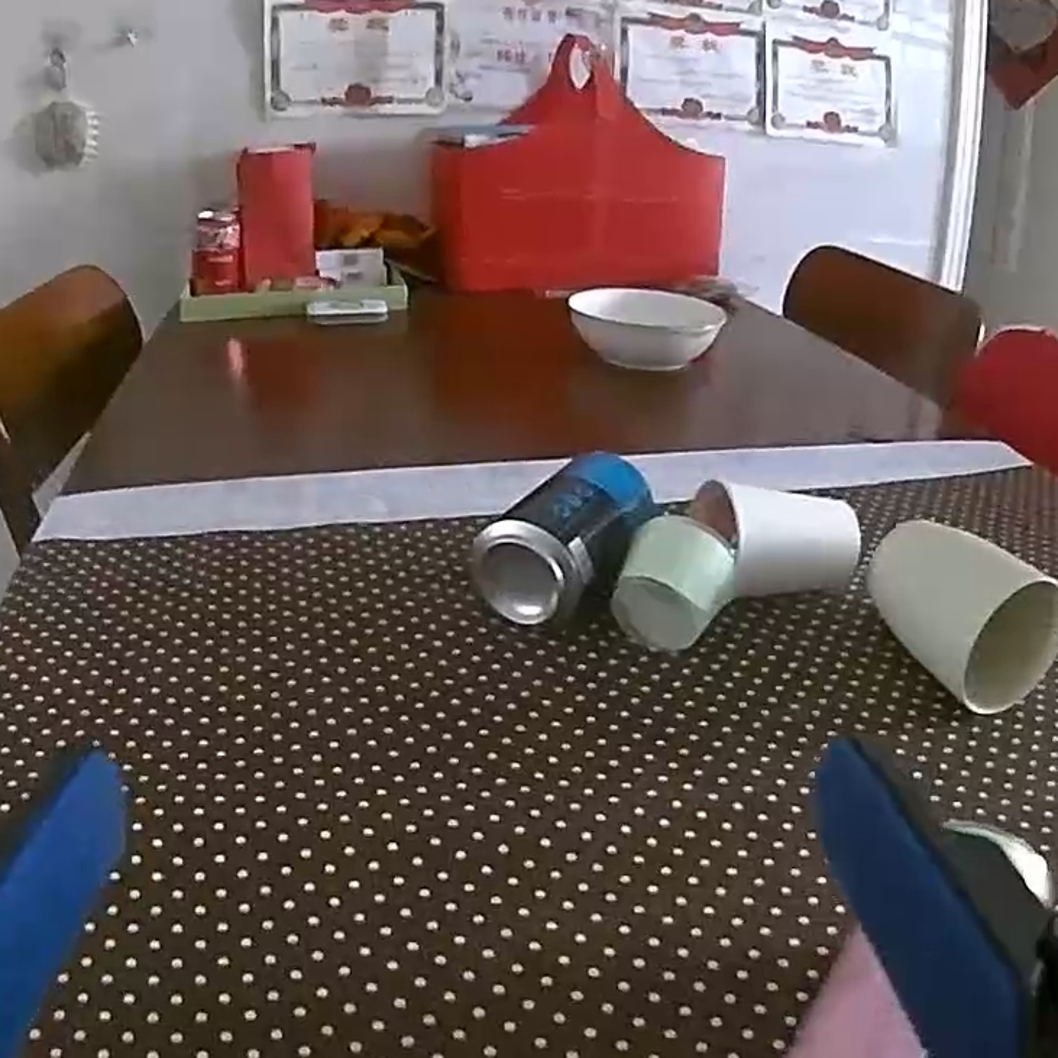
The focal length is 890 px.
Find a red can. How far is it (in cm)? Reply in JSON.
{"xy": [219, 227], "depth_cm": 116.3}
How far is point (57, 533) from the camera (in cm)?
57.6
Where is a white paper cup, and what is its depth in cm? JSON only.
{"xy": [982, 620], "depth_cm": 38.3}
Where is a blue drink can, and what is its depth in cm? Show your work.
Pixel: (556, 555)
Endpoints: (529, 493), (607, 592)
Size in the image = sqrt((607 - 529)^2 + (592 - 493)^2) = 126 px
Actual size: about 6.8 cm
Depth = focal length * actual size / size in the image = 890 * 6.8 / 126 = 48.0 cm
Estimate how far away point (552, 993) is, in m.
0.28
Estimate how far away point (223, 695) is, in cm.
43.0
